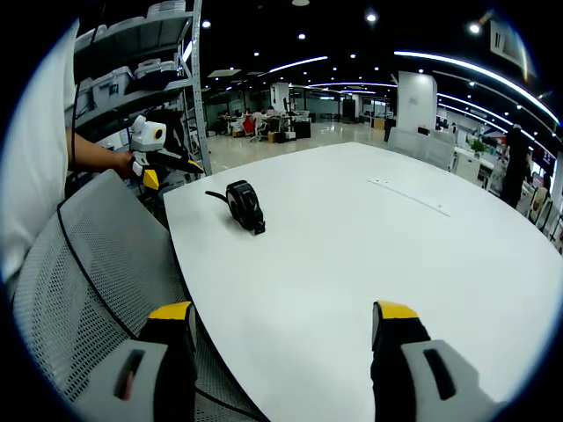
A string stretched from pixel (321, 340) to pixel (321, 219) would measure 25.6 cm.
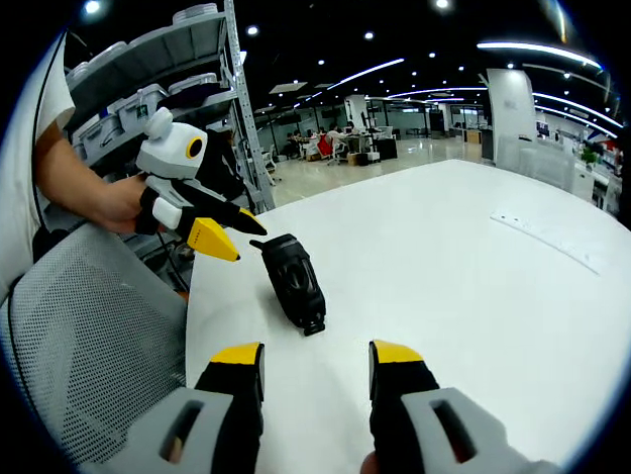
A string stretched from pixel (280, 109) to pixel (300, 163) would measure 181.1 cm.
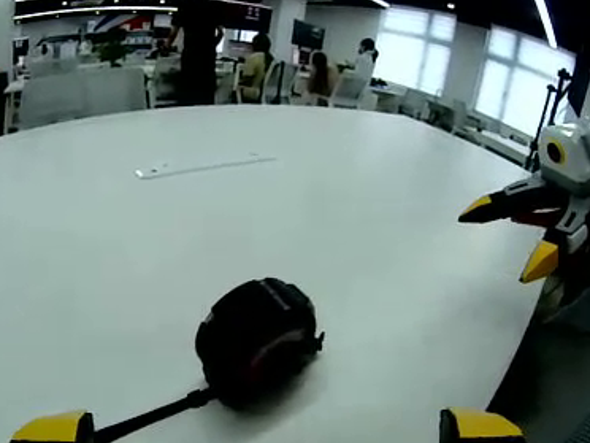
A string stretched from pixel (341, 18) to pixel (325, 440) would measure 774.0 cm.
